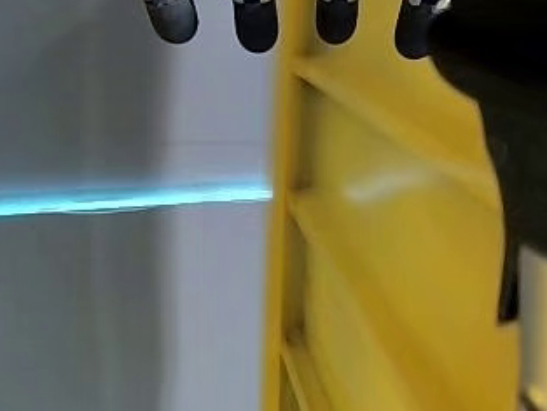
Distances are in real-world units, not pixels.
* **point-to-point distance the spot at pixel x=533, y=277–the spot at pixel x=429, y=49:** 1.3 inches
* **the spot at pixel x=429, y=49 camera depth:** 2.7 inches
* **the spot at pixel x=493, y=81 camera distance:** 2.3 inches
* **the spot at pixel x=245, y=20 vs the spot at pixel x=533, y=277 nearer:** the spot at pixel x=533, y=277
* **distance from camera to the spot at pixel x=540, y=214:** 2.5 inches
* **Distance (the spot at pixel x=540, y=214, the spot at pixel x=493, y=81):** 0.7 inches
